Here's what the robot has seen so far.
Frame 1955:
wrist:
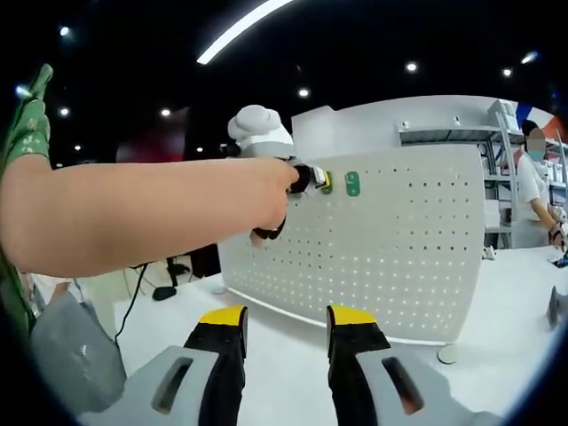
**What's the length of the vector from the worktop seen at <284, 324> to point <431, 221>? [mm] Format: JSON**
{"answer_mm": 388}

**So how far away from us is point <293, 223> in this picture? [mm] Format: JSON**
{"answer_mm": 410}

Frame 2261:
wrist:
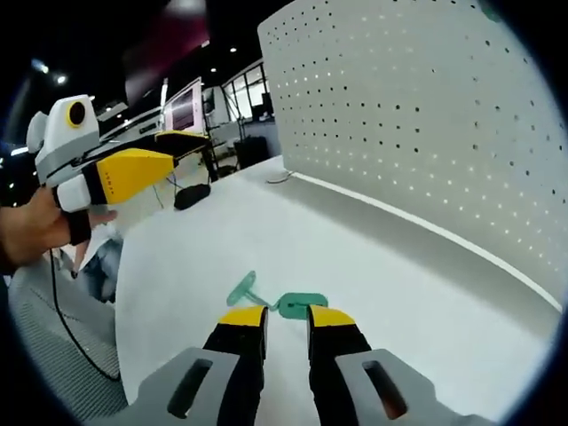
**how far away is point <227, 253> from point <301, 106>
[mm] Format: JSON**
{"answer_mm": 279}

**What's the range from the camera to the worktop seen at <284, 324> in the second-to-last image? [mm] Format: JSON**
{"answer_mm": 409}

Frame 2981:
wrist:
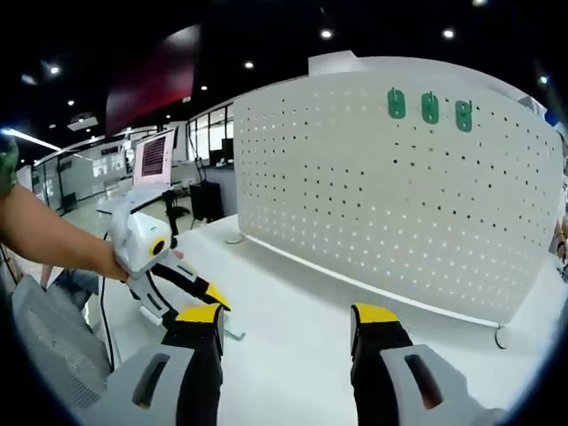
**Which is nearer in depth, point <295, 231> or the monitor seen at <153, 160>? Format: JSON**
{"answer": "point <295, 231>"}

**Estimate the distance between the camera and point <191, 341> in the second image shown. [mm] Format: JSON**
{"answer_mm": 139}

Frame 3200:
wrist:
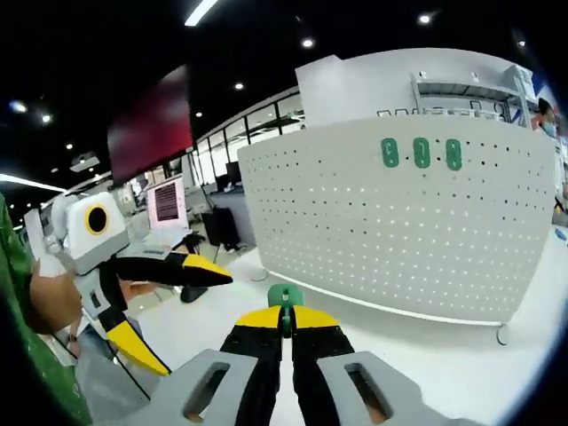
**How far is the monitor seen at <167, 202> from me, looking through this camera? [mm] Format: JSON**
{"answer_mm": 724}

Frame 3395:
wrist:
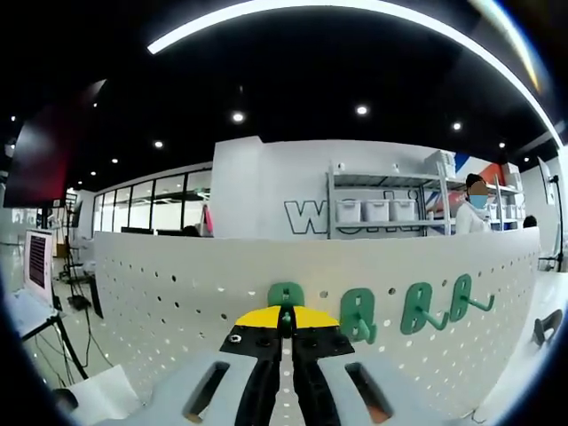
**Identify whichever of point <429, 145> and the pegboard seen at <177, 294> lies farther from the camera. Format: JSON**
{"answer": "point <429, 145>"}

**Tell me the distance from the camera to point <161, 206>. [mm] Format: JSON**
{"answer_mm": 3539}

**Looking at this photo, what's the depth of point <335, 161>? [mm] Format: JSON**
{"answer_mm": 2545}

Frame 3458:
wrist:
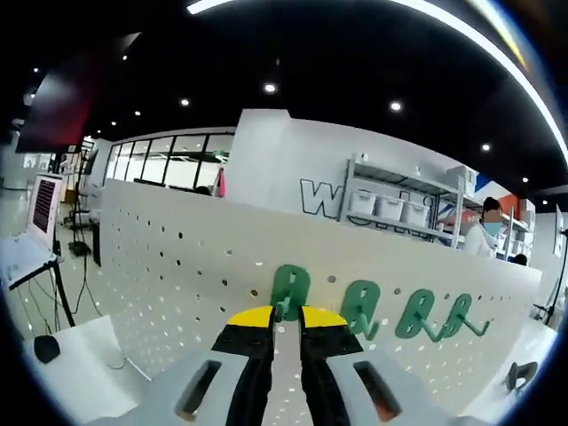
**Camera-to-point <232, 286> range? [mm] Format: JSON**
{"answer_mm": 136}

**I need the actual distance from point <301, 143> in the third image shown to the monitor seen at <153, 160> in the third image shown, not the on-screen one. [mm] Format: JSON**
{"answer_mm": 689}

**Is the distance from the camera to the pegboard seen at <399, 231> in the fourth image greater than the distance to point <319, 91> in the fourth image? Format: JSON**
{"answer": false}

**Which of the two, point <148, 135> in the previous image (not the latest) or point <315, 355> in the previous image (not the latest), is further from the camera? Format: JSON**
{"answer": "point <148, 135> in the previous image (not the latest)"}

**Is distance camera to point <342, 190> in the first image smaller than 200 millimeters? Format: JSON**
{"answer": false}

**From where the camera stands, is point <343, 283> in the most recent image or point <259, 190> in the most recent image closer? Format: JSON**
{"answer": "point <343, 283> in the most recent image"}

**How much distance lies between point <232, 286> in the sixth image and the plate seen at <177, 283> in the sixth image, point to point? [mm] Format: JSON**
{"answer_mm": 62}

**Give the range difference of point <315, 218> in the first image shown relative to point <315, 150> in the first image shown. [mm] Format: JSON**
{"answer_mm": -2395}

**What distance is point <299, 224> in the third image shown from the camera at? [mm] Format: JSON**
{"answer_mm": 378}

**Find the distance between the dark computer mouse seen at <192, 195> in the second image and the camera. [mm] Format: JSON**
{"answer_mm": 397}

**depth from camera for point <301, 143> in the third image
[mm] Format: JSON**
{"answer_mm": 317}

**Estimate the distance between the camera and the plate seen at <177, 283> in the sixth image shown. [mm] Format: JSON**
{"answer_mm": 149}

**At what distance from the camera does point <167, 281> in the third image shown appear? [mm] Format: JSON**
{"answer_mm": 319}

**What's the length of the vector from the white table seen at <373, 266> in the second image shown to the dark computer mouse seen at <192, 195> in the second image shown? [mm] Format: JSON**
{"answer_mm": 394}

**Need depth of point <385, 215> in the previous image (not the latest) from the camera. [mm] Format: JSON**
{"answer_mm": 1898}

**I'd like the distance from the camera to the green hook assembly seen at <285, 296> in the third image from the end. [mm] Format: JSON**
{"answer_mm": 125}

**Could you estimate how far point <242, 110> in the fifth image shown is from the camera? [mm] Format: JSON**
{"answer_mm": 2421}

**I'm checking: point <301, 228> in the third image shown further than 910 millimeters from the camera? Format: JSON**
{"answer": false}

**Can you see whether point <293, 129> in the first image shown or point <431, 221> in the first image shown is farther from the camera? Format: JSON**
{"answer": "point <293, 129> in the first image shown"}

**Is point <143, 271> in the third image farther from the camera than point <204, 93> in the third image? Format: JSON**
{"answer": false}

